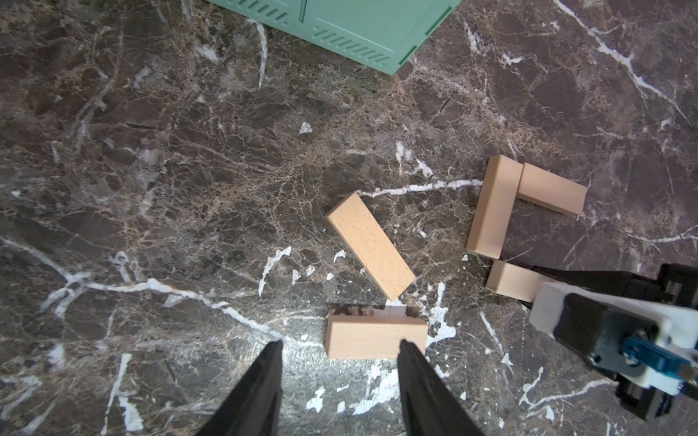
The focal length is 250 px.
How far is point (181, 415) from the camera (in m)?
0.183
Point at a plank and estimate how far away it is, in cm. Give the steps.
Pixel: (352, 220)
Endpoints: (339, 202), (404, 289)
Span in the image = √((404 - 339)² + (289 - 202)²) = 109 px
Physical span ≈ 9.0 cm
Depth = focal length × physical span / span in the image = 250 × 9.0 / 109 = 20.6 cm
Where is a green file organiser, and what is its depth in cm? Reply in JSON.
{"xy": [374, 32], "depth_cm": 16.9}
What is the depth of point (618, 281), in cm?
18.8
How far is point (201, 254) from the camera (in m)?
0.181
